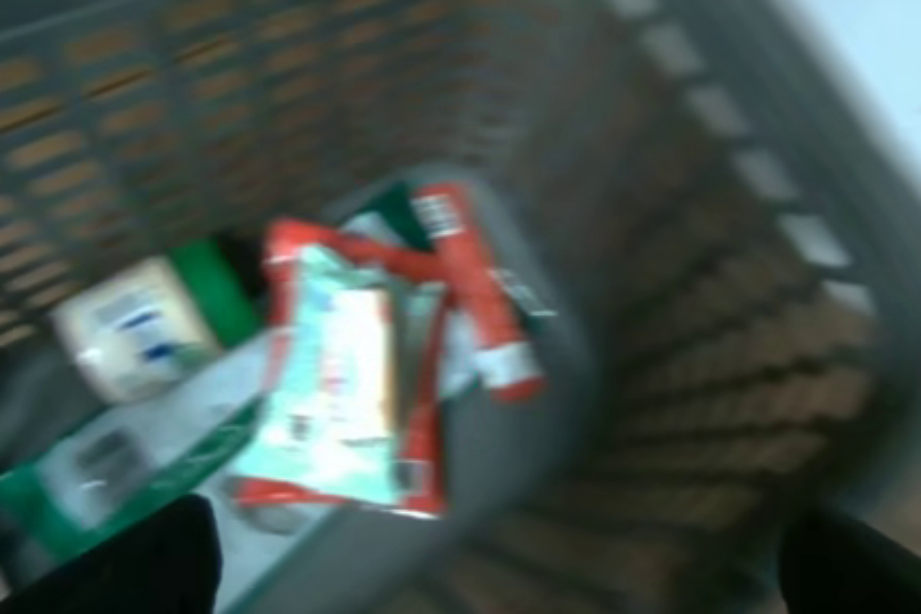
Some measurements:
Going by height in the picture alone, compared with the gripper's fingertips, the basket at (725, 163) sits higher.
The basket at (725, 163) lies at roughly 31.7 cm from the camera.
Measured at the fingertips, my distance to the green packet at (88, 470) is 36.2 cm.
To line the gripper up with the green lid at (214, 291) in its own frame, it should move 15.0 cm left and 9.0 cm down.
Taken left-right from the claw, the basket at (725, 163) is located 10.5 cm right.
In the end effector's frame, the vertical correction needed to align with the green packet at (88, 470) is 18.1 cm down.
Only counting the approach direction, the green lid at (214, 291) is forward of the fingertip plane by 25.9 cm.
